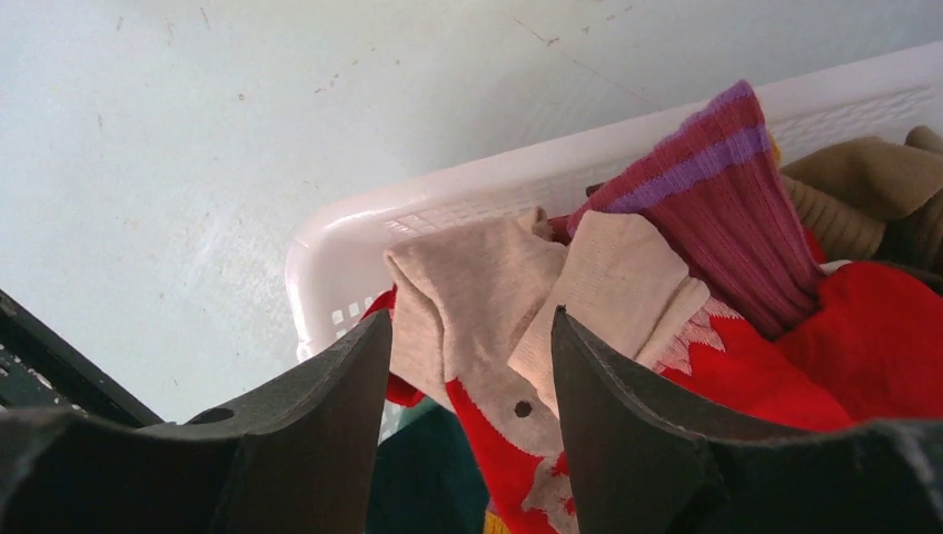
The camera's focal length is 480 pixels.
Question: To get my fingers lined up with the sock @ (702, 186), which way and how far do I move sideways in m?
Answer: 0.082 to the right

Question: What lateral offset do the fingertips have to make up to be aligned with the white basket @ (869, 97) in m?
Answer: 0.156 to the right

